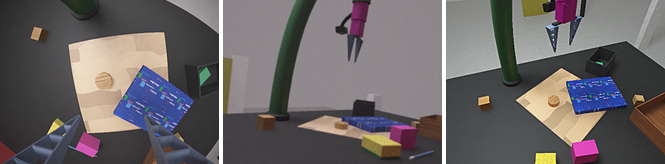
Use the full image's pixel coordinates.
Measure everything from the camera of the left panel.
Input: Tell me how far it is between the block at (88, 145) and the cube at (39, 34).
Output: 38.9 cm
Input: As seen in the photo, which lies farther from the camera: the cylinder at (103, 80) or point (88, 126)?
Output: Point (88, 126)
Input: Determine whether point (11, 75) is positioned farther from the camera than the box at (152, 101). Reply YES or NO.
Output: YES
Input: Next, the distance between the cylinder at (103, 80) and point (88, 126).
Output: 17.8 cm
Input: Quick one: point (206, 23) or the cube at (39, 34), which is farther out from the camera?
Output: Point (206, 23)
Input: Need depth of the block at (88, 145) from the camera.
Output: 34.6 cm
